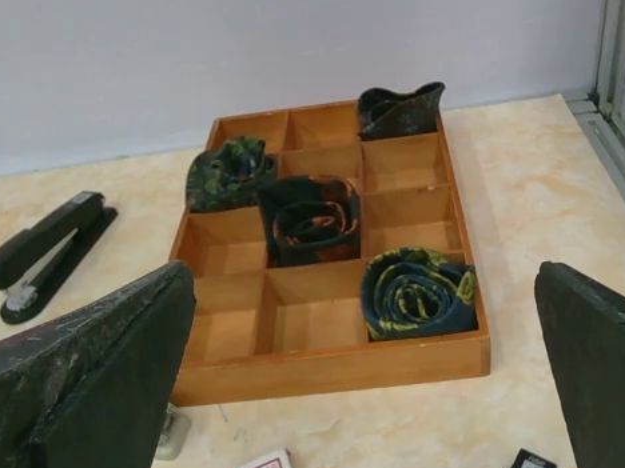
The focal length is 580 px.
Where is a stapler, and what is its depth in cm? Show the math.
Position in the image: (27, 268)
Opposite edges: (4, 292), (106, 207)
Size in pixels = √((106 − 4)² + (292 − 207)²) = 133 px
Physical size ≈ 12.7 cm
Distance from the camera = focal length × physical size ÷ size in pixels = 580 × 12.7 ÷ 133 = 55.4 cm
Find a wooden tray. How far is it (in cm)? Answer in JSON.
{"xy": [314, 359], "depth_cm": 41.1}
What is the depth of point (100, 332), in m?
0.10
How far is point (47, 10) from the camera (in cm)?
63.5
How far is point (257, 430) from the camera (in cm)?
42.4
